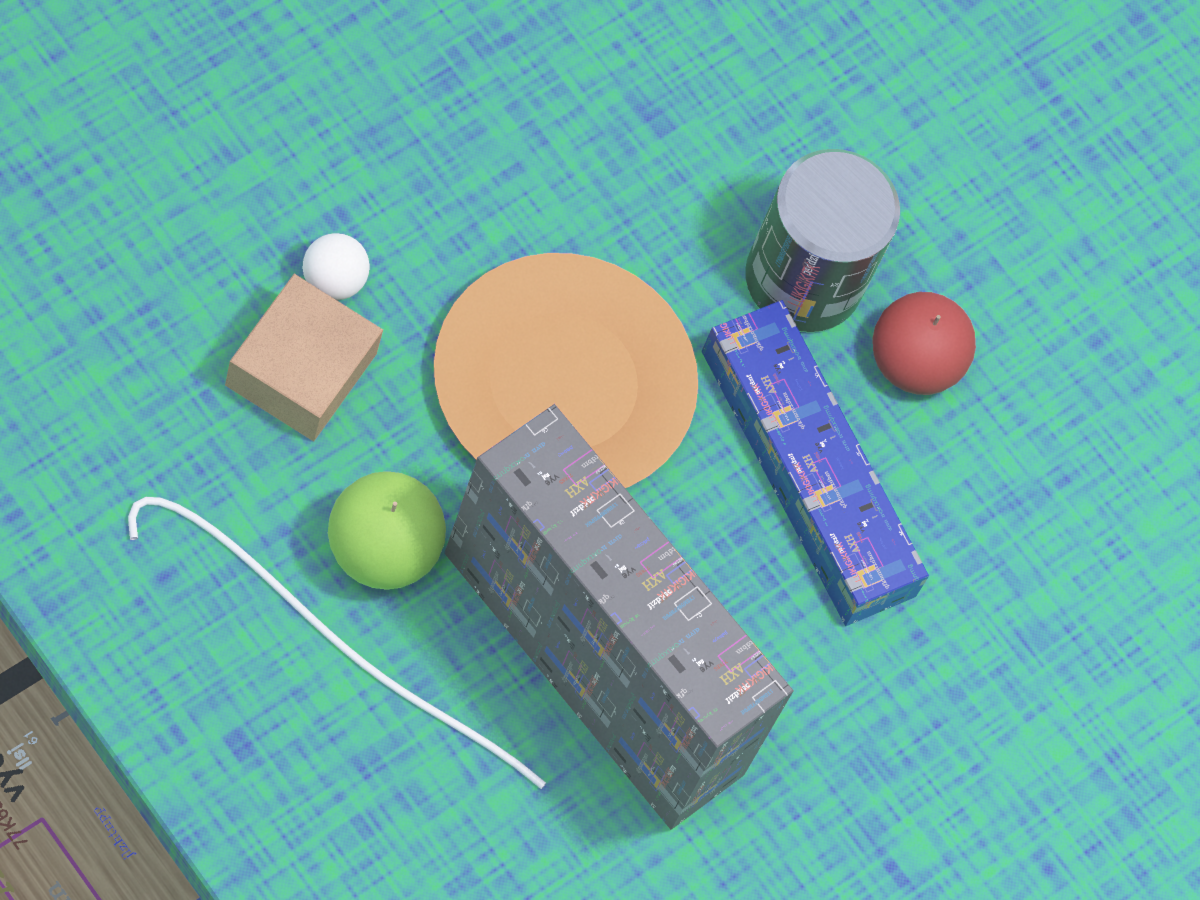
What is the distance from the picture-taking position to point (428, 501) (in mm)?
2552

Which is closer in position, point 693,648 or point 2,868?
point 693,648

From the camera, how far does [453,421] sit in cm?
261.9

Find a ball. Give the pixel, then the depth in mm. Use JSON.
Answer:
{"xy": [336, 265], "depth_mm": 2620}

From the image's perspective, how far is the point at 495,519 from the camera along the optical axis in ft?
8.20

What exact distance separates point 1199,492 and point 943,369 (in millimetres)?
182

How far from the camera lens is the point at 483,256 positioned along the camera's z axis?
2680 millimetres

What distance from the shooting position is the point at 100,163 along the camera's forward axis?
8.740 ft

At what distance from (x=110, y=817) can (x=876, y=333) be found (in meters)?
0.97

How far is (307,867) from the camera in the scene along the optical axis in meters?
2.51

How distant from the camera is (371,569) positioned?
8.342 ft

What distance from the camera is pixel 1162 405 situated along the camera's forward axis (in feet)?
8.90

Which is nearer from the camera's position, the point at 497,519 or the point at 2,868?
the point at 497,519

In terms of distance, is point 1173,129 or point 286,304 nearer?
point 286,304

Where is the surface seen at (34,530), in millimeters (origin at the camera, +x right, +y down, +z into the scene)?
(-328, 47, 2567)

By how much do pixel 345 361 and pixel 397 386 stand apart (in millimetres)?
51

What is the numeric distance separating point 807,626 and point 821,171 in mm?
270

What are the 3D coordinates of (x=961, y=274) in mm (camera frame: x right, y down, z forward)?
(223, -108, 2727)
